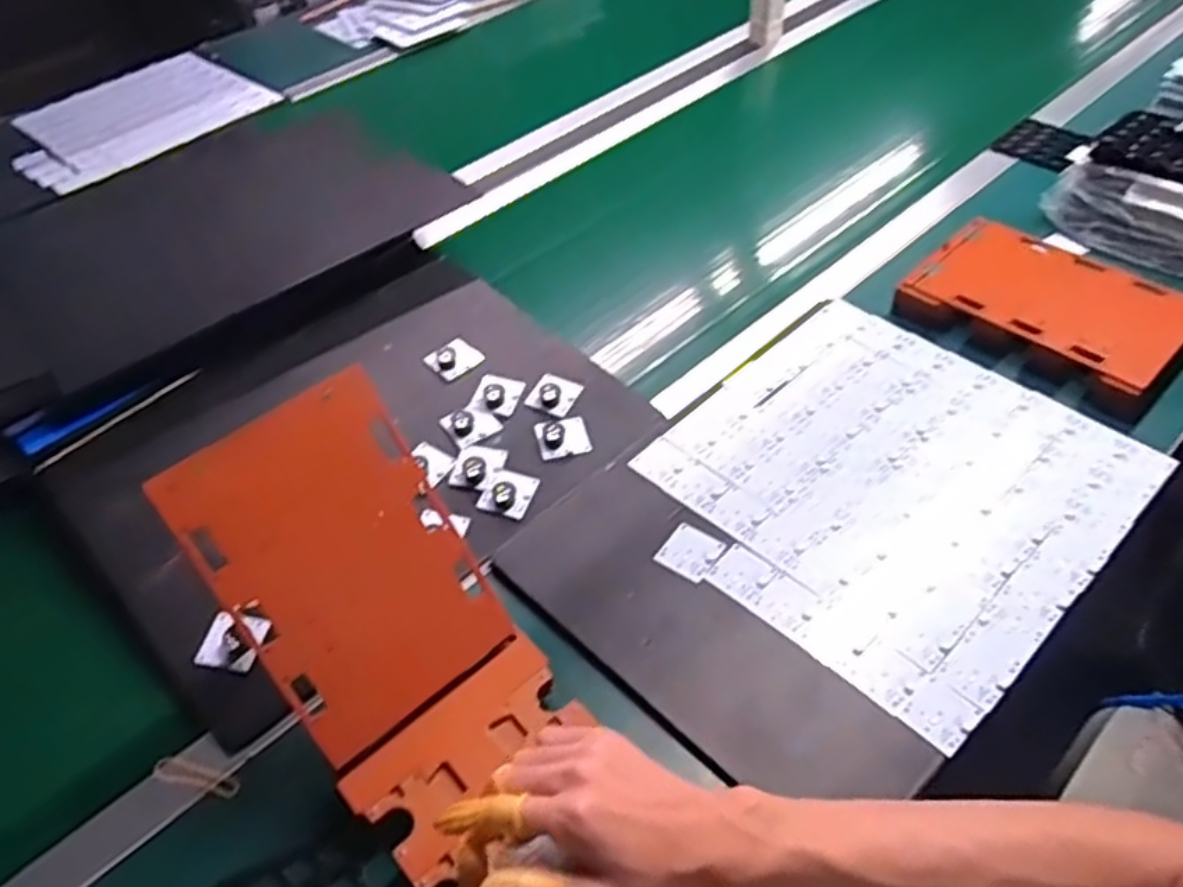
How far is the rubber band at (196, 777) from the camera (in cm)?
65.9
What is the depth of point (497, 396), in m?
0.889
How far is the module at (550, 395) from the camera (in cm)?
89.2
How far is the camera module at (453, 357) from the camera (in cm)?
92.7
